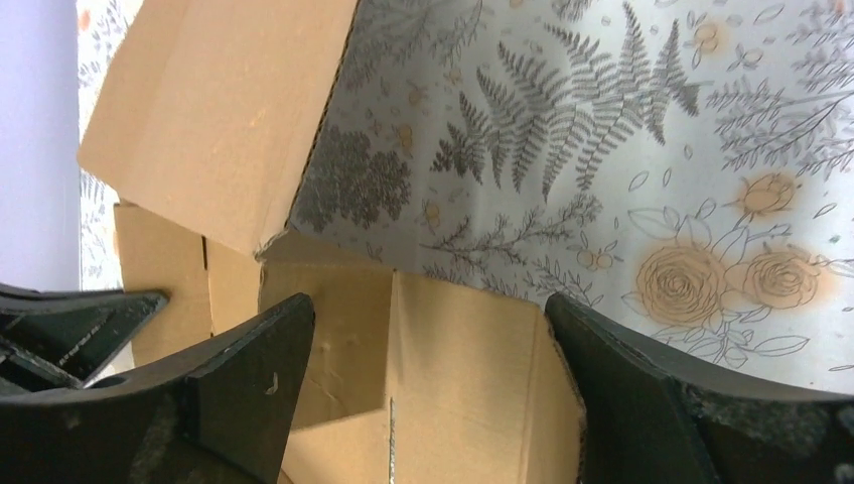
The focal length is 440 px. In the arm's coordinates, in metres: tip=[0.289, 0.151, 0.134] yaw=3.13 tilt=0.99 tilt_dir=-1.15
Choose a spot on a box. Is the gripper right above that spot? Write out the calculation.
Box: pixel (440, 402)
Going straight down, the gripper lands at: (456, 294)
Offset right in the image ~ -0.010 m
Offset up in the image ~ -0.045 m
Image right, in the arm's axes = (cos(yaw), sin(yaw)) = (cos(3.13), sin(3.13)) = (-1.000, 0.012)
Image up, in the arm's axes = (-sin(yaw), cos(yaw)) = (-0.012, -1.000)
Move = offset right * image right + offset up * image up = -0.010 * (-1.000, 0.012) + (-0.045) * (-0.012, -1.000) = (0.011, 0.045) m
Target = tip + move = (0.289, 0.151) + (0.011, 0.045) = (0.300, 0.196) m
Distance to move = sqrt(0.011**2 + 0.045**2) = 0.046 m
Lined up (within 0.02 m)? 0.046 >= 0.02, so no
